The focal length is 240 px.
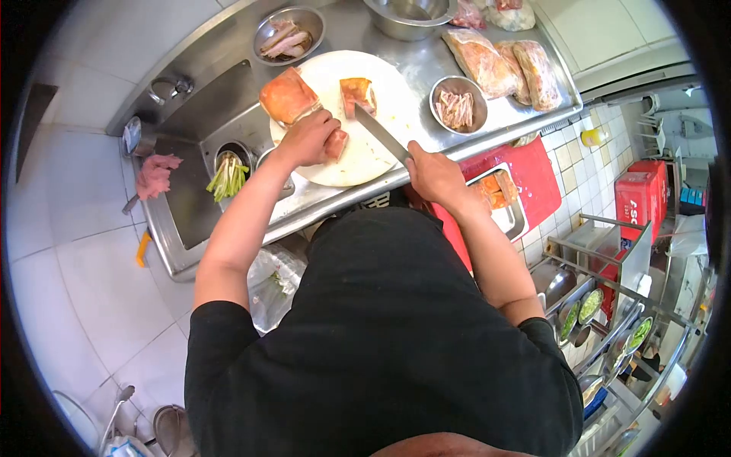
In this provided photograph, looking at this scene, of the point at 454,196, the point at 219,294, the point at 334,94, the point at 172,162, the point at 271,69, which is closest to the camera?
the point at 219,294

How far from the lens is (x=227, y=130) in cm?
91.5

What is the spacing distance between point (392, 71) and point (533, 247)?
169.5 centimetres

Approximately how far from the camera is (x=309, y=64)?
497mm

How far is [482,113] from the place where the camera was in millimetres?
563

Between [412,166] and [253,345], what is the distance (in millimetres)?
384

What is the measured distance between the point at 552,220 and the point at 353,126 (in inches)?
72.63

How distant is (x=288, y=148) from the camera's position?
0.411 metres

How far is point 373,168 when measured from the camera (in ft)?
1.832

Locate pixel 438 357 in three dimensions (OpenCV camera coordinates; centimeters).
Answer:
(6.3, 12.2, 16.9)

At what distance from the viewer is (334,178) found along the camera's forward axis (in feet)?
1.854

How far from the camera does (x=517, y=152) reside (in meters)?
0.873

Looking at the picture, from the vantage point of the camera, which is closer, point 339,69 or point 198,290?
point 198,290

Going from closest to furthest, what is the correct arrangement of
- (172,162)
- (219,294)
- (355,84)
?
(219,294), (355,84), (172,162)

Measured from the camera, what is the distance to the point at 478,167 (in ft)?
2.887

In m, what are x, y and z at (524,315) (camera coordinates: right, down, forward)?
(0.230, 0.145, 0.264)

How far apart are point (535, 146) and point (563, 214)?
1085 mm

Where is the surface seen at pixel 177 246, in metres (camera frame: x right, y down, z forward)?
(-0.708, 0.112, 0.667)

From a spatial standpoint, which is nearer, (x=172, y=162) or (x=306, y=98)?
(x=306, y=98)

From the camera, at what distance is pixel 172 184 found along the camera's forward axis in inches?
27.85

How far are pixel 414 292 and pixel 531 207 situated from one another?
95.7 centimetres

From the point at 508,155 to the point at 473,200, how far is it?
0.729 m

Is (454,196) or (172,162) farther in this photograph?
(172,162)
